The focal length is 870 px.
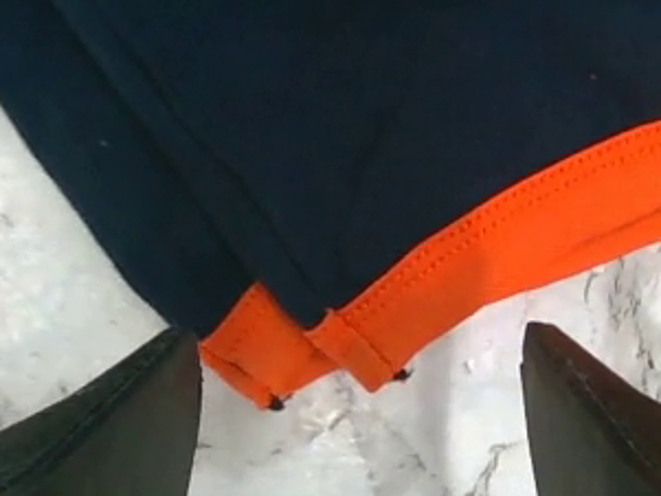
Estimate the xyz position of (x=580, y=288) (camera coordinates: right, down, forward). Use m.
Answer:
(0.057, 0.009, 0.194)

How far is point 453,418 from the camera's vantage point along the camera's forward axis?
198 mm

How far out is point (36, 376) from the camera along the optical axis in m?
0.185

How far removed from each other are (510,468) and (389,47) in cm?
10.3

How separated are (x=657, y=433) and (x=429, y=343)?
0.103 meters

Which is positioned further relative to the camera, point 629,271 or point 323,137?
point 629,271

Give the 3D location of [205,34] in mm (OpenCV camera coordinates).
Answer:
(-23, -40, 162)

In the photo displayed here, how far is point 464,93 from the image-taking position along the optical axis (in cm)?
17.0

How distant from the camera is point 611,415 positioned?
97mm

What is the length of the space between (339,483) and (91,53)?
0.108 metres

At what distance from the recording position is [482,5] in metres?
0.166

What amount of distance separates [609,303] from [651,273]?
1.2 centimetres

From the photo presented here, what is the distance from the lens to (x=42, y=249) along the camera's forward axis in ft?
0.587

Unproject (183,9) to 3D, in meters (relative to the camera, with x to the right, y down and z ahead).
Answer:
(-0.027, -0.044, 0.161)

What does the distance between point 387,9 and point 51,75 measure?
0.064 meters

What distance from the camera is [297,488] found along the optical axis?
0.198m

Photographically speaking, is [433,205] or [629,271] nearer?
[433,205]

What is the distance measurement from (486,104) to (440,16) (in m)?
0.020

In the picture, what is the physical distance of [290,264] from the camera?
17.4cm

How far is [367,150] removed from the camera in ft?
0.564

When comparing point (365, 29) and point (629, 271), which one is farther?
point (629, 271)
